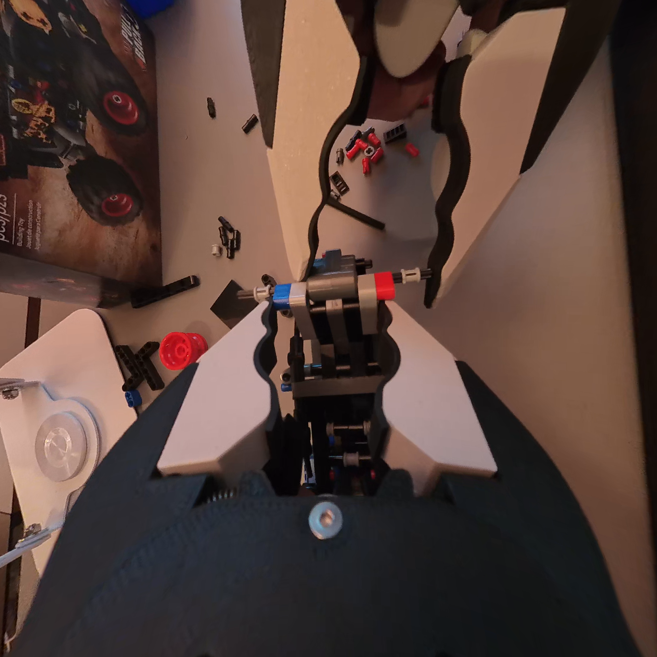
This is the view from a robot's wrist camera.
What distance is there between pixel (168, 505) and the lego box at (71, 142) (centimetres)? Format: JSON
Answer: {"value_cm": 25.5}
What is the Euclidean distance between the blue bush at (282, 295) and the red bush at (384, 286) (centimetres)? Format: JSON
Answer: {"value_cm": 4.7}
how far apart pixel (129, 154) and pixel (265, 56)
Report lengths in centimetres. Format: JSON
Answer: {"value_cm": 21.7}
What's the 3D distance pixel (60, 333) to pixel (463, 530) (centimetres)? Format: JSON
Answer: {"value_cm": 37.1}
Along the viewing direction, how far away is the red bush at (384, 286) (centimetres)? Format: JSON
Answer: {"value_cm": 12.3}
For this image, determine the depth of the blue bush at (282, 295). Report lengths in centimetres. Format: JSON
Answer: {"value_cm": 12.9}
